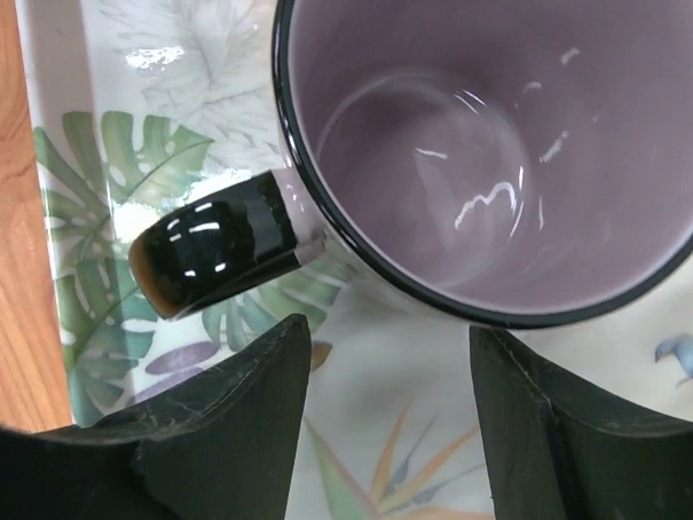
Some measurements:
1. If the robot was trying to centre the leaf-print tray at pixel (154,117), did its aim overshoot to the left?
No
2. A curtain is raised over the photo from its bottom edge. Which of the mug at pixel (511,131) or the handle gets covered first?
The handle
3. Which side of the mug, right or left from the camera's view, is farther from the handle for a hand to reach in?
Right
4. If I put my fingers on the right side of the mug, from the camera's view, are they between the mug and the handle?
No
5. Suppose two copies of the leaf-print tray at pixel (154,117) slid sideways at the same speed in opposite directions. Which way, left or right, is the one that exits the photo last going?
Right
